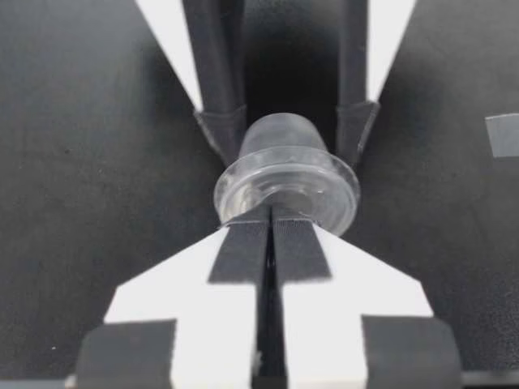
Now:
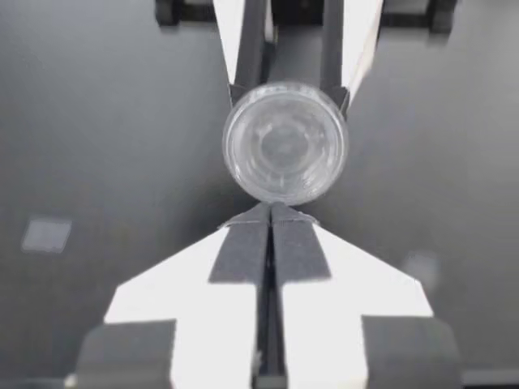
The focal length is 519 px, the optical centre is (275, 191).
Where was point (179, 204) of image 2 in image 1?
[136, 91]
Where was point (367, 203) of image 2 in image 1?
[417, 44]
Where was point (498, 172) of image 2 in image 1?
out of view
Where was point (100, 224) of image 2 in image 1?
[28, 138]
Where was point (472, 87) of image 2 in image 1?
out of view
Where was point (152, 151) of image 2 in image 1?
[88, 17]
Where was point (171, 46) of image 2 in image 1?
out of view
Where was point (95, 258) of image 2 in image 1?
[27, 188]
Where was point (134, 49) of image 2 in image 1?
out of view
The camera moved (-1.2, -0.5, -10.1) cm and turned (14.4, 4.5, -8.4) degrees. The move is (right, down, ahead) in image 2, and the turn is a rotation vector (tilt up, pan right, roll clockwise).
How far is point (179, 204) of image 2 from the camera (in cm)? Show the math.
Same point in image 1: (136, 91)
Lens distortion: small
Corrected for the turn = (136, 91) rotated by (-14.4, -4.5, 8.4) degrees = (101, 199)
Shift in x = 101 - 179 = -78 px
Pixels from centre = 101 - 275 = -174 px
Depth = (focal length * move right - pixels from centre * move ahead) / shift = (519 * (-1.2) - (-174) * (-10.1)) / (-78) = (-622.8 - 1757.4) / (-78) = -2380.2 / (-78) = 30.5 cm
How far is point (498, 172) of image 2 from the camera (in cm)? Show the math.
Same point in image 1: out of view, so can't triangulate
Depth by eye ≈ 34.1 cm
